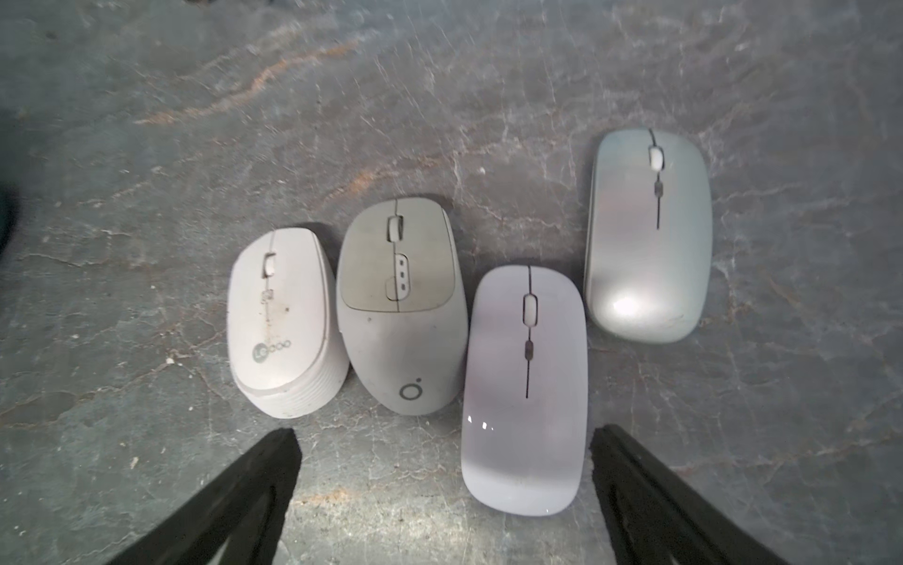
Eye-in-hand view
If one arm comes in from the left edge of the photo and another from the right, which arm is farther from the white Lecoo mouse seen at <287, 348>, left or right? right
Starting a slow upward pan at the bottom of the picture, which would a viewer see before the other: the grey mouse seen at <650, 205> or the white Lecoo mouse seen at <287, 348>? the white Lecoo mouse
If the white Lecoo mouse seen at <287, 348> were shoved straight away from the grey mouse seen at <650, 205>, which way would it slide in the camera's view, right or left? left
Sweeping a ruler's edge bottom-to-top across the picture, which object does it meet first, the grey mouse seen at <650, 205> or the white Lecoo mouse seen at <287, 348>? the white Lecoo mouse
